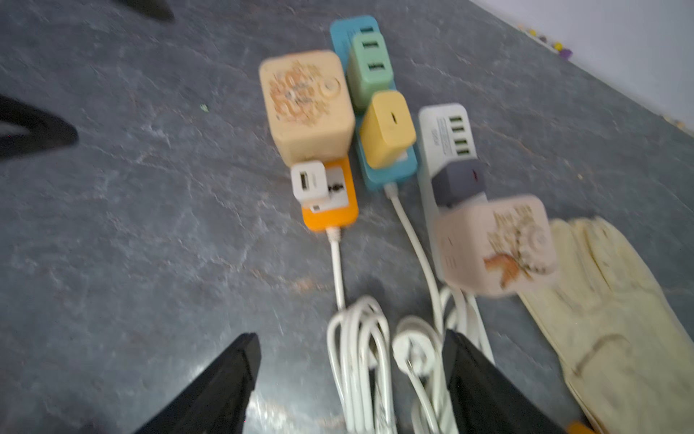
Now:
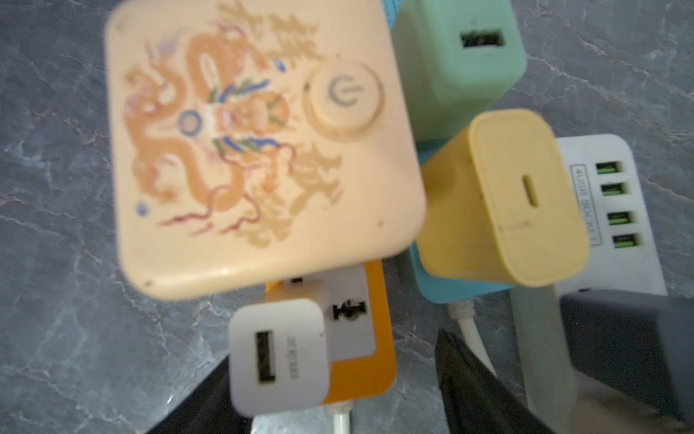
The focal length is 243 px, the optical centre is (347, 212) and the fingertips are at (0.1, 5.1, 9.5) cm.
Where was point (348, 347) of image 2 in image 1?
[336, 203]
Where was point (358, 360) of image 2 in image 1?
[340, 208]
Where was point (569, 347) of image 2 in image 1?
[434, 198]
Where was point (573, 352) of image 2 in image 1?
[436, 199]
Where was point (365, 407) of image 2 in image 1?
[347, 247]
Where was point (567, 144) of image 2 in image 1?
[435, 108]
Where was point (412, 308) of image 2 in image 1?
[369, 198]
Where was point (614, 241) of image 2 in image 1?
[457, 152]
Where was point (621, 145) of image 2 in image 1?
[461, 108]
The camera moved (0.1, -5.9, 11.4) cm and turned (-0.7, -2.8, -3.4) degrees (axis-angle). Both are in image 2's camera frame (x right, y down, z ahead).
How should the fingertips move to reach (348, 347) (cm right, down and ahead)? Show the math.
Same point in image 1: (336, 203)
Lens distortion: small
Corrected for the turn = (336, 203) rotated by (0.7, 2.8, 3.4) degrees = (349, 200)
Disparity in y = 200 - 347 = -147 px
Pixels from centre = 200 - 212 = -12 px
Depth = (focal length × move down - pixels from centre × move ahead) / disparity = (243 × (-5.9) - (-12) × 11.4) / (-147) = (-1433.7 - (-136.8)) / (-147) = -1296.9 / (-147) = 8.8 cm
Right of the camera ≈ 0.0 cm
Down from the camera ≈ 4.5 cm
From the fingertips = (right, down, depth) - fingertips = (0.0, 4.5, 8.8) - (0.1, 5.1, 9.5) = (-0.1, -0.6, -0.7) cm
Is that point where the fingertips would close? yes
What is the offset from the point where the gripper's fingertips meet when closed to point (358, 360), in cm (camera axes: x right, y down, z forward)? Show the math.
Same point in image 1: (340, 208)
Lens distortion: small
Corrected for the turn = (340, 208) rotated by (0.7, 2.8, 3.4) degrees = (352, 205)
Disparity in y = 205 - 360 = -155 px
Pixels from centre = 205 - 212 = -7 px
Depth = (focal length × move down - pixels from centre × move ahead) / disparity = (243 × (-5.9) - (-7) × 11.4) / (-155) = (-1433.7 - (-79.8)) / (-155) = -1353.9 / (-155) = 8.7 cm
Right of the camera ≈ 0.4 cm
Down from the camera ≈ 4.9 cm
From the fingertips = (right, down, depth) - fingertips = (0.4, 4.9, 8.7) - (0.1, 5.1, 9.5) = (0.3, -0.2, -0.8) cm
Is that point where the fingertips would close? yes
